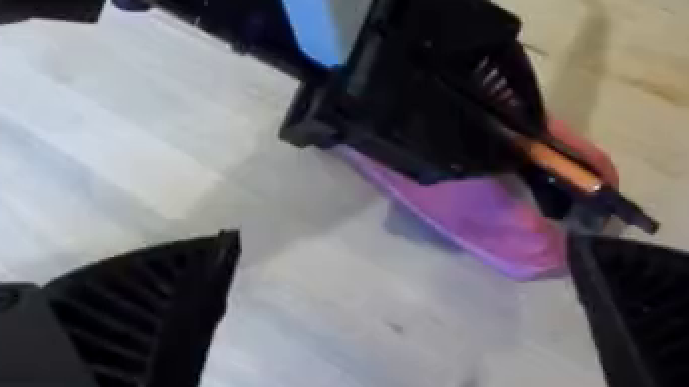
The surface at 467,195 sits 43.9 cm from the camera.
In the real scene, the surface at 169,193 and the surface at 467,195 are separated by 22.7 cm, point to point.
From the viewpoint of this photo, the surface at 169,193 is 54.3 cm away.
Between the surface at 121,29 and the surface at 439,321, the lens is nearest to the surface at 439,321.
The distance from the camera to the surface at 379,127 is 31.4 cm.
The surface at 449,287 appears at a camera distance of 45.9 cm.
